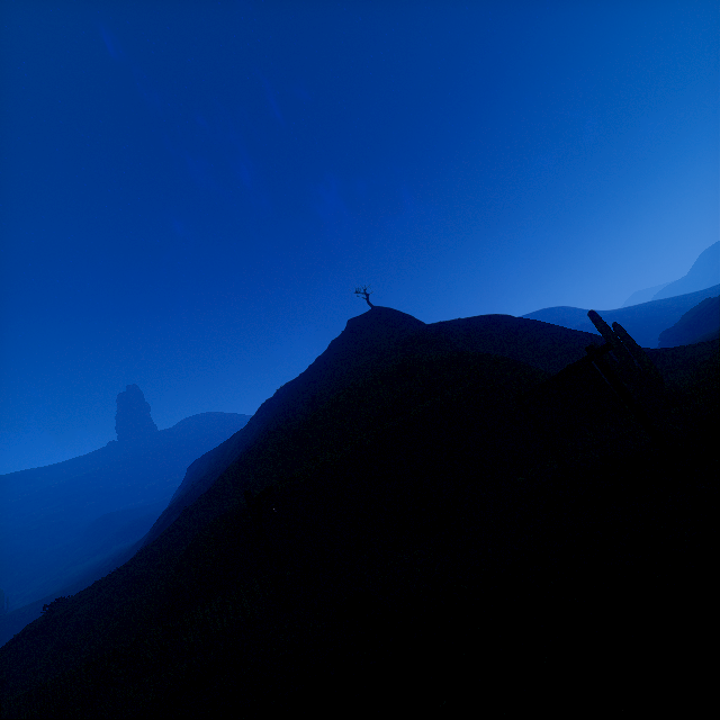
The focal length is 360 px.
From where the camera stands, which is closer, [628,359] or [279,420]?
[628,359]

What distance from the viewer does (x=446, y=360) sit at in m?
17.8

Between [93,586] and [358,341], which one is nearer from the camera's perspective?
[93,586]

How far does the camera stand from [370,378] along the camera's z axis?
19.2m

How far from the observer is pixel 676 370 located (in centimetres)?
2125

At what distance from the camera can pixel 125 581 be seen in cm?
2273

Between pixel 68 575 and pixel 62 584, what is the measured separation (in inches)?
195

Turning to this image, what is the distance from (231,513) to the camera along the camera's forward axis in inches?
616

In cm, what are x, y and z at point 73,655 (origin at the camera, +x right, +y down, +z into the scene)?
(-1408, 1452, 1770)

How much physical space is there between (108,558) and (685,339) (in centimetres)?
11662

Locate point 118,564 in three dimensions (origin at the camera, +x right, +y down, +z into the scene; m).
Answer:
(-39.44, 33.38, 58.84)

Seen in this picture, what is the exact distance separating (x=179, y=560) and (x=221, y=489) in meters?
10.2

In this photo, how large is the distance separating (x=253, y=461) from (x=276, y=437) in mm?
2367

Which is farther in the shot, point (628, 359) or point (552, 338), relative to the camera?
point (552, 338)

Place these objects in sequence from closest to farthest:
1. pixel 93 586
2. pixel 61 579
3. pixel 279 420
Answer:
1. pixel 93 586
2. pixel 279 420
3. pixel 61 579

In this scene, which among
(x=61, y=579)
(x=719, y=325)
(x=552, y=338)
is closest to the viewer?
(x=552, y=338)

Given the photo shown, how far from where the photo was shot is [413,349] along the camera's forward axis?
26094 millimetres

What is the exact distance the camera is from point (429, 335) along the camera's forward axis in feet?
96.2

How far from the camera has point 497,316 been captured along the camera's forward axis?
1375 inches

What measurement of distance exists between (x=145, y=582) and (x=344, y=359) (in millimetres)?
25737

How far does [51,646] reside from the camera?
18.9 metres

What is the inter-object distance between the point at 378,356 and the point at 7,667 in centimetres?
2733

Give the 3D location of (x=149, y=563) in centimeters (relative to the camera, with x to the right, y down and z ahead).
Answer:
(-1405, 1353, 2398)
